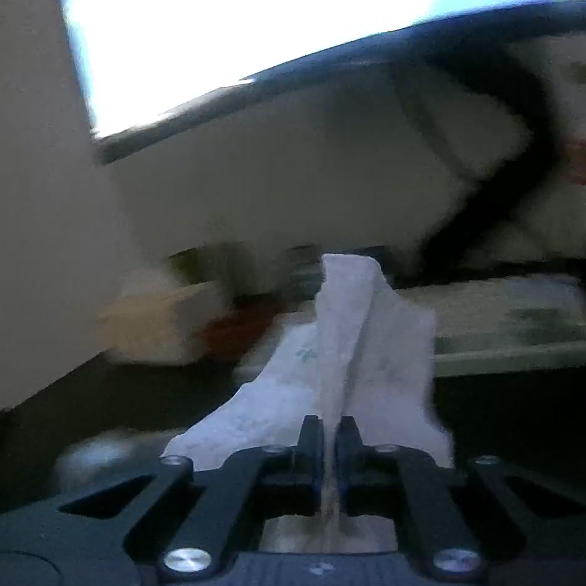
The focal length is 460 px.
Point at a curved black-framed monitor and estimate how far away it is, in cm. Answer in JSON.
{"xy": [173, 29], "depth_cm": 35.7}
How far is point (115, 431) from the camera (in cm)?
38.4
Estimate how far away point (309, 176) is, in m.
0.643
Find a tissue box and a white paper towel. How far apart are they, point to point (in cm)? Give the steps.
Tissue box: at (149, 326), depth: about 49.8 cm
White paper towel: at (364, 360), depth: about 15.7 cm
Gap across the image: about 21.2 cm
Depth gap = 49.8 - 15.7 = 34.1 cm
Distance = sqrt(gap across the image^2 + depth gap^2) = sqrt(21.2^2 + 34.1^2) = 40.2 cm
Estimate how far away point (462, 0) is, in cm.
27.7
